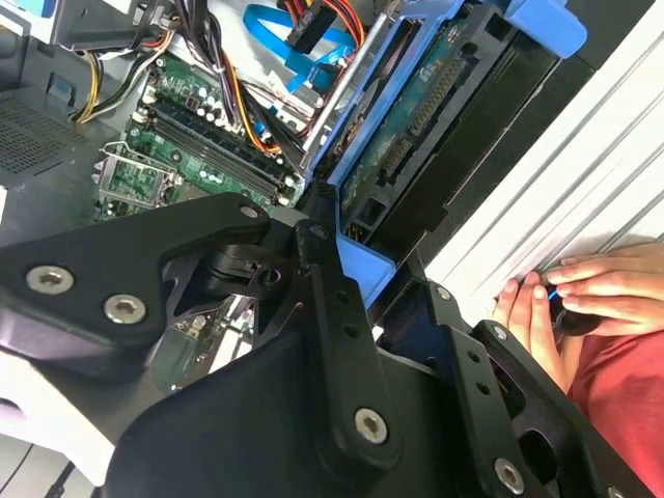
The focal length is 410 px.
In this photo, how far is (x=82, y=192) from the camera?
1.270 feet

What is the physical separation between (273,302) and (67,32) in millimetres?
229

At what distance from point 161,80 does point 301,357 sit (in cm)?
36.5

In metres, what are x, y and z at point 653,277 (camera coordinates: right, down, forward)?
(0.306, 0.029, 0.385)

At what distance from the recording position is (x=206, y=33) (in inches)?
11.37

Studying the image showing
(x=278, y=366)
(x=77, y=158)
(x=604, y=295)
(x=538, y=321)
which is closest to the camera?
(x=278, y=366)

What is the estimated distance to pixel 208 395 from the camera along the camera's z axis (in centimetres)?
6.3

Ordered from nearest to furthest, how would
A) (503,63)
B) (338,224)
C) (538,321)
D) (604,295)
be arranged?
(503,63) < (338,224) < (604,295) < (538,321)

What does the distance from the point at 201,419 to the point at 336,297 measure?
37 mm

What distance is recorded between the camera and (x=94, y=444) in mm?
59

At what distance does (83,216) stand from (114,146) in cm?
8.8

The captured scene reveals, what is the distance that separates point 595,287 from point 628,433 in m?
0.304

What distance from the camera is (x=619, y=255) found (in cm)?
41.4

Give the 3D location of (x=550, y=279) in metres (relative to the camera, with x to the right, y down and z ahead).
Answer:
(0.236, 0.035, 0.437)

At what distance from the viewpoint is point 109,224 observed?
7.9 cm

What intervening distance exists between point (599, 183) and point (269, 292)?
0.419 metres

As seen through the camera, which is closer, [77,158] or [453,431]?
[453,431]

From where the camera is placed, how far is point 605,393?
2.010 feet

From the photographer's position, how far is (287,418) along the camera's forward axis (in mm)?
66

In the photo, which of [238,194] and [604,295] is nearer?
[238,194]

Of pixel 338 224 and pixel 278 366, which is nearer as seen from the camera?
pixel 278 366

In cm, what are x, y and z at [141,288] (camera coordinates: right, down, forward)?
(-3.2, 0.7, 7.0)

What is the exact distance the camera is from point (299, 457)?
0.199 ft
